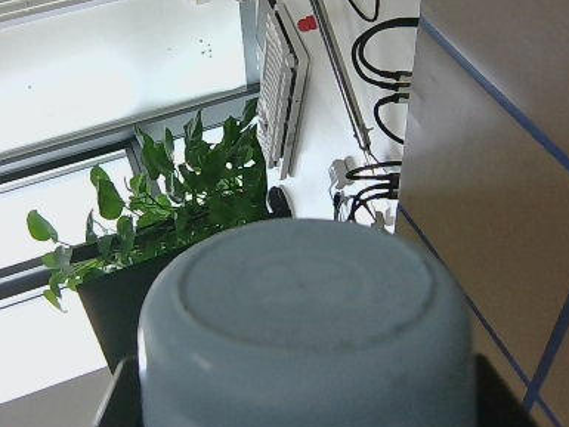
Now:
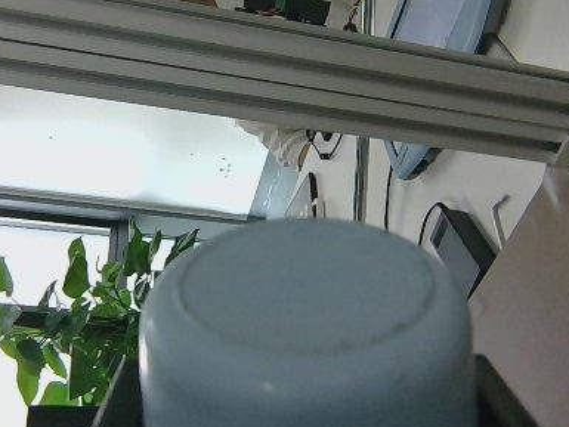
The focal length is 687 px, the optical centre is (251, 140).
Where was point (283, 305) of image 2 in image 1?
moved
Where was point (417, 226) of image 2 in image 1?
out of view
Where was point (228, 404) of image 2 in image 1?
moved
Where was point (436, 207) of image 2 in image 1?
out of view
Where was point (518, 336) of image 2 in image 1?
out of view
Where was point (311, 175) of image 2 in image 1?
out of view
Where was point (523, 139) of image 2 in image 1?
out of view
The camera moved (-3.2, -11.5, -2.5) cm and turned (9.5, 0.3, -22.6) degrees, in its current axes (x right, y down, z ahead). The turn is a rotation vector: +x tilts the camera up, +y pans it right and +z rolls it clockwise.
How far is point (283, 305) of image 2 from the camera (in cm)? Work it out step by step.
In image 1: it moved, so can't triangulate
Depth by eye ≈ 11.3 cm
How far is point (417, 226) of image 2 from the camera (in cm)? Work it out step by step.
In image 1: out of view, so can't triangulate
Depth by eye ≈ 87.9 cm
